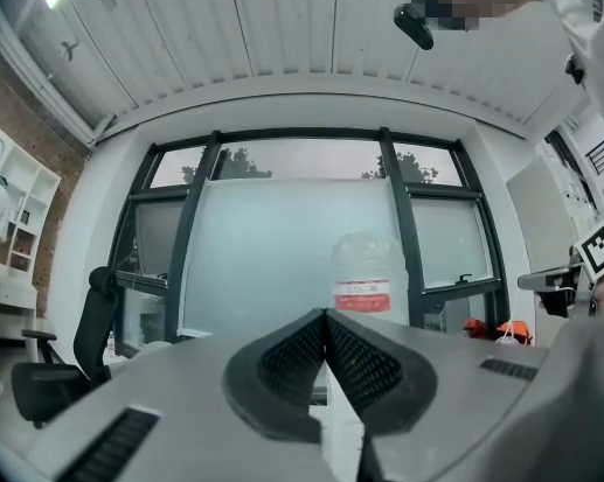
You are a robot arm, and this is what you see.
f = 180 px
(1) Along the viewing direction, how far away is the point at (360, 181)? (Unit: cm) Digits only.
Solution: 132.3
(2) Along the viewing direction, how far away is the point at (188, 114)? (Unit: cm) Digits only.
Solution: 134.0
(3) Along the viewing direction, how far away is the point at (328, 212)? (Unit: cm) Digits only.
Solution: 127.8
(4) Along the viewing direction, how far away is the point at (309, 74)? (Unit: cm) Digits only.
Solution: 116.8
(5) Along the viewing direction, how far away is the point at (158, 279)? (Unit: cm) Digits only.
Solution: 119.8
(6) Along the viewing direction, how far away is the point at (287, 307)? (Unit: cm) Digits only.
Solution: 114.1
